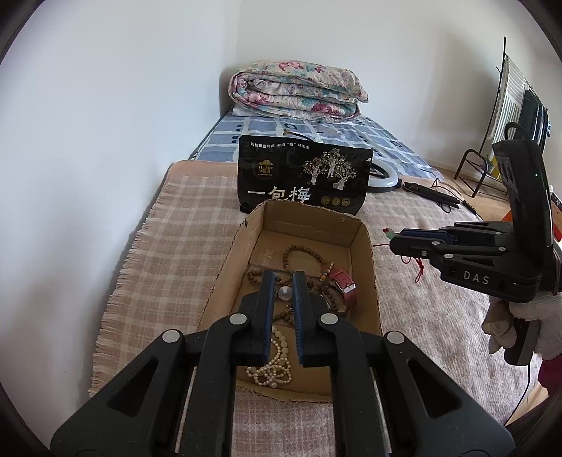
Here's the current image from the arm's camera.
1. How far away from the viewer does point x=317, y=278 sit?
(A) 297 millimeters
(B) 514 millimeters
A
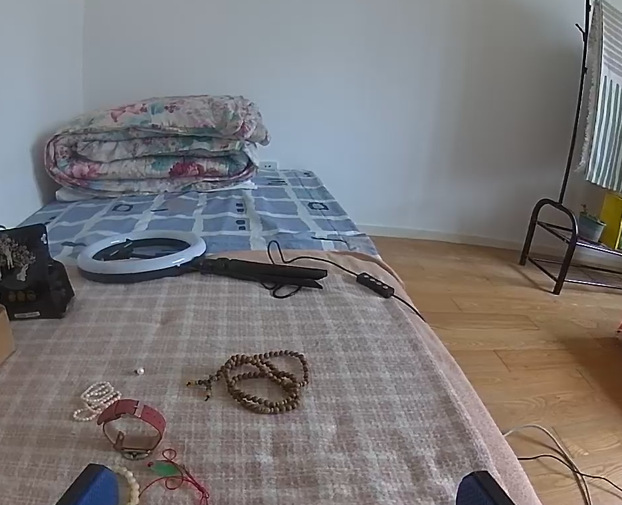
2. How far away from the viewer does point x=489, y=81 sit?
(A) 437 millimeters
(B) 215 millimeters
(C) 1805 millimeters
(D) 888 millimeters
C
